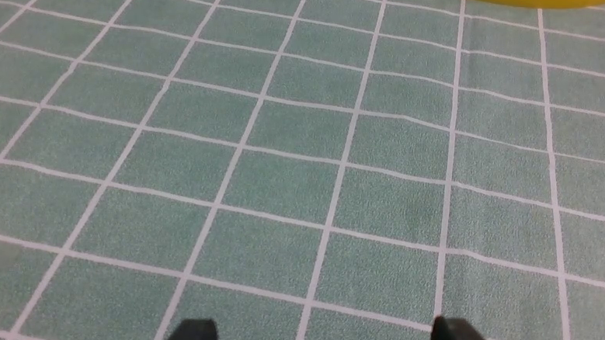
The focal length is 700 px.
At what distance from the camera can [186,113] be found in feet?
1.16

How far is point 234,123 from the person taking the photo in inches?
13.79

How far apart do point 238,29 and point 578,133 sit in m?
0.20

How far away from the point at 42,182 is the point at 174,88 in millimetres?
89

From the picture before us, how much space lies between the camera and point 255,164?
0.33 metres

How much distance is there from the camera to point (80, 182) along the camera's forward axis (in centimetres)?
31.0

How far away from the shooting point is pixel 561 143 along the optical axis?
363 mm

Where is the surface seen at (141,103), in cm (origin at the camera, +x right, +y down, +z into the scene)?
(-8.1, -3.4, 35.5)

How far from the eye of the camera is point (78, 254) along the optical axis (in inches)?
11.05

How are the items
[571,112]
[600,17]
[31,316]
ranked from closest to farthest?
1. [31,316]
2. [571,112]
3. [600,17]

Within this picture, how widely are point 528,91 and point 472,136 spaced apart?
2.31 inches

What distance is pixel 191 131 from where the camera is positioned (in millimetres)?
342

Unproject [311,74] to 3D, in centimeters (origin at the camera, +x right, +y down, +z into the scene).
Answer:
(0.5, -5.3, 38.8)

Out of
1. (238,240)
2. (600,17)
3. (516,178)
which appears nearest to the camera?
(238,240)

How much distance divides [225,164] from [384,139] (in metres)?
0.08

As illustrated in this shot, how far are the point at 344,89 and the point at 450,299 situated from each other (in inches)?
5.62

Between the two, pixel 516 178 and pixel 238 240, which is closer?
pixel 238 240

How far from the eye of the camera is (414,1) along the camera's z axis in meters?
0.46

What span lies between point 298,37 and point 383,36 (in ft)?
0.17

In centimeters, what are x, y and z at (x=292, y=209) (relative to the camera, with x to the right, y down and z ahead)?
(-0.4, 1.7, 31.0)

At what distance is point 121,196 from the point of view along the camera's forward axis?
30.6 centimetres

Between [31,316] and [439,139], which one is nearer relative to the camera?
[31,316]
